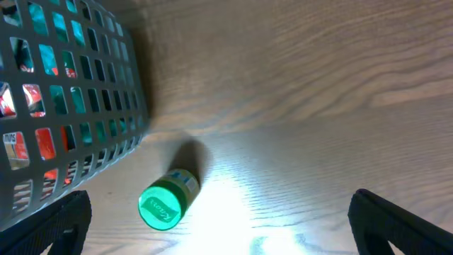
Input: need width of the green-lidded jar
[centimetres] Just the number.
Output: 6.0
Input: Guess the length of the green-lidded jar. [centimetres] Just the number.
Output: 9.8
